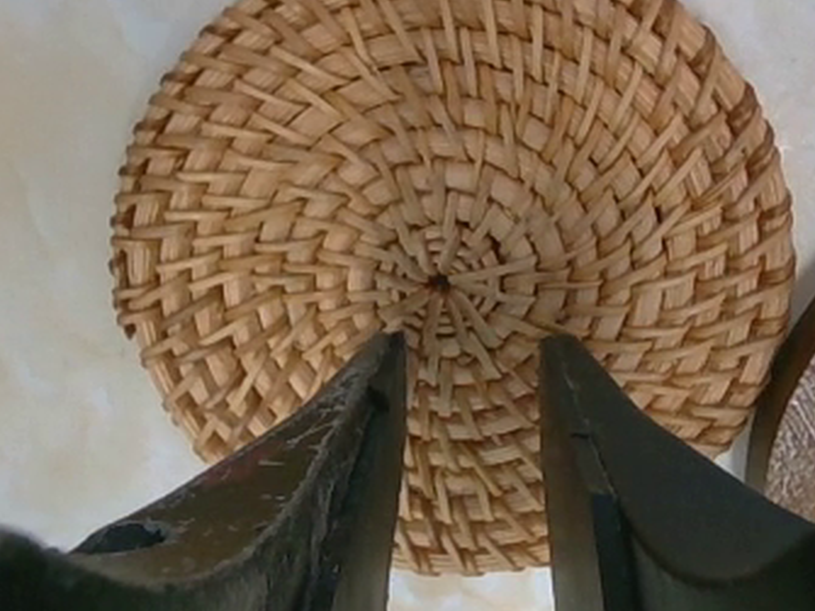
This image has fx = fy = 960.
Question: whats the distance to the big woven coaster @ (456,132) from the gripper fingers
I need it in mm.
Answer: 34

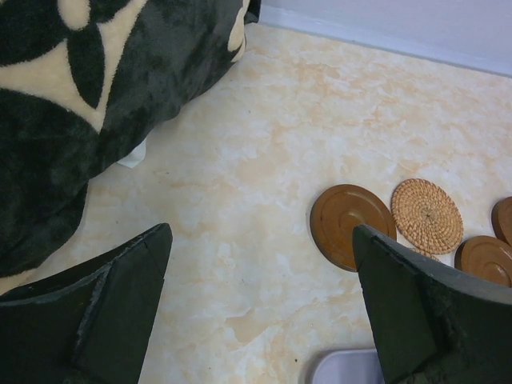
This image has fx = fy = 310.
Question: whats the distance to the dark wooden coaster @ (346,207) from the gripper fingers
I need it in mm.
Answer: 257

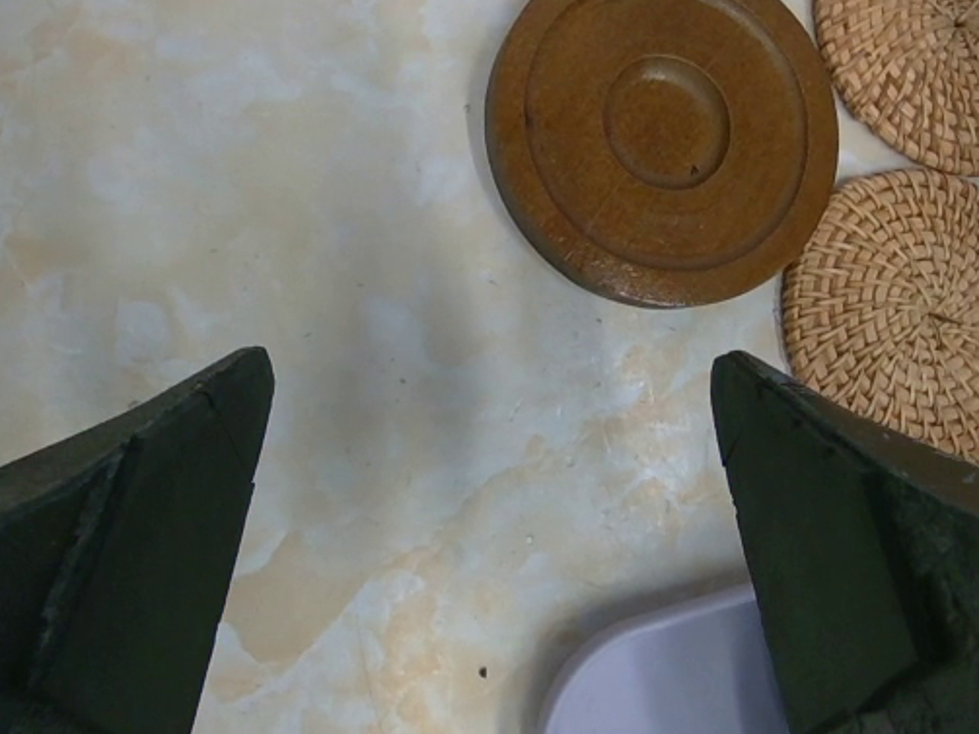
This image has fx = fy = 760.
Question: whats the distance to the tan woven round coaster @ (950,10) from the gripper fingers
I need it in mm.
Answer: 216

